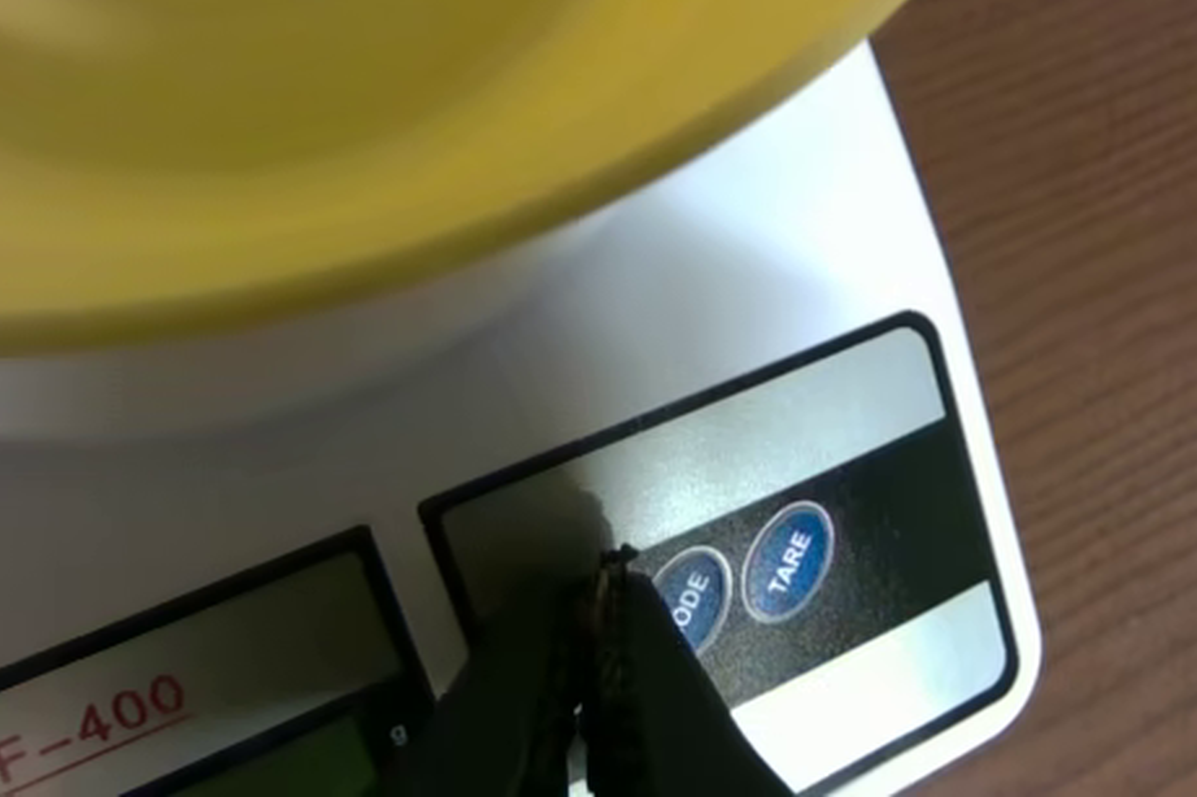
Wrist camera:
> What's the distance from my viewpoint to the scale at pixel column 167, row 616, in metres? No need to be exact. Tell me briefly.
Looks like 0.09 meters.
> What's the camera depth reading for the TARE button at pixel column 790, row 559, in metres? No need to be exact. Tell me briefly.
Roughly 0.10 meters from the viewpoint.
